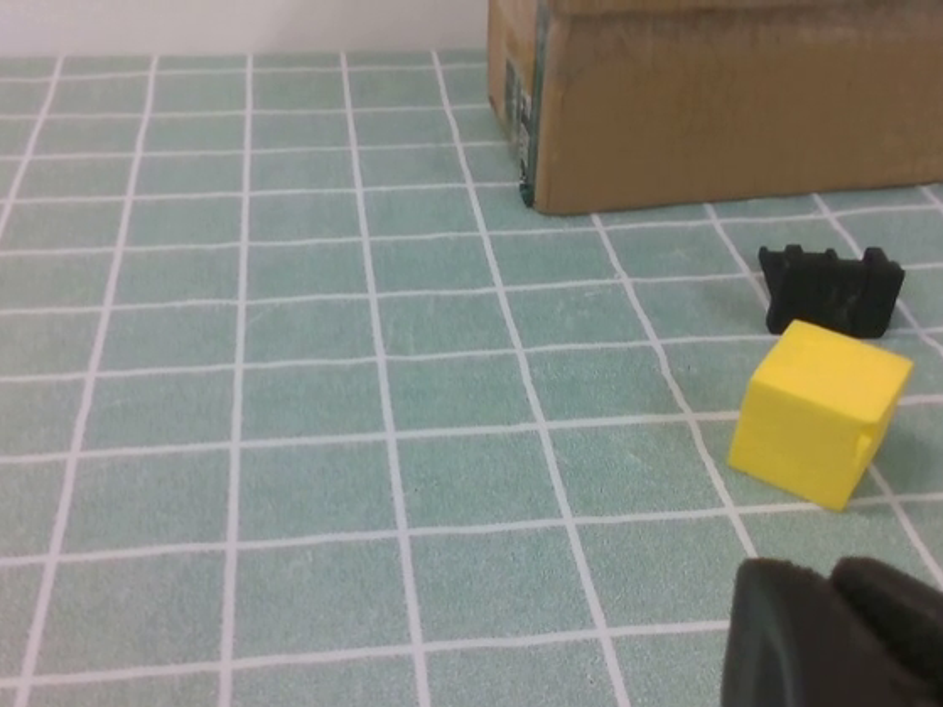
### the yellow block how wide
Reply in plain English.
Maybe 40 mm.

